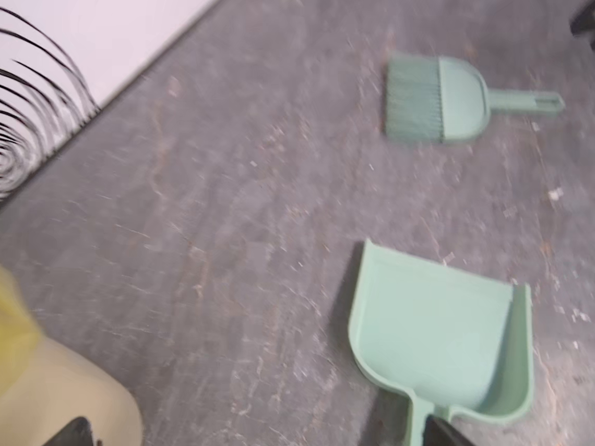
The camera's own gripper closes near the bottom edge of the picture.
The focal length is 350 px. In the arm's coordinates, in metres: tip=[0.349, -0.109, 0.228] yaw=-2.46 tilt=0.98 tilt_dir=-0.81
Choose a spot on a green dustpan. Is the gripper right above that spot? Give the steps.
Green dustpan: at (441, 344)
Spot straight below the gripper: (287, 440)
Gap right in the image ≈ 0.139 m
Gap up in the image ≈ 0.067 m
Image right, in the arm's axes = (cos(yaw), sin(yaw)) = (cos(-2.46), sin(-2.46)) = (-0.777, -0.630)
Image up, in the arm's axes = (-sin(yaw), cos(yaw)) = (0.630, -0.777)
Move = gap right × image right + gap up × image up = 0.139 × (-0.777, -0.630) + 0.067 × (0.630, -0.777) = (-0.066, -0.140) m
Goal = tip + move = (0.349, -0.109) + (-0.066, -0.140) = (0.283, -0.249) m
Distance to move = √((-0.066)² + (-0.140)²) = 0.155 m
Lined up (within 0.02 m)? 0.155 ≥ 0.02, so no
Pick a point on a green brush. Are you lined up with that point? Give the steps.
Green brush: at (441, 103)
Spot straight below the gripper: (287, 440)
Gap right in the image ≈ 0.206 m
Gap up in the image ≈ 0.333 m
Image right, in the arm's axes = (cos(yaw), sin(yaw)) = (cos(-2.46), sin(-2.46)) = (-0.777, -0.630)
Image up, in the arm's axes = (-sin(yaw), cos(yaw)) = (0.630, -0.777)
Move = gap right × image right + gap up × image up = 0.206 × (-0.777, -0.630) + 0.333 × (0.630, -0.777) = (0.050, -0.389) m
Goal = tip + move = (0.349, -0.109) + (0.050, -0.389) = (0.399, -0.498) m
Distance to move = √(0.050² + (-0.389)²) = 0.392 m
Lined up (within 0.02 m)? 0.392 ≥ 0.02, so no
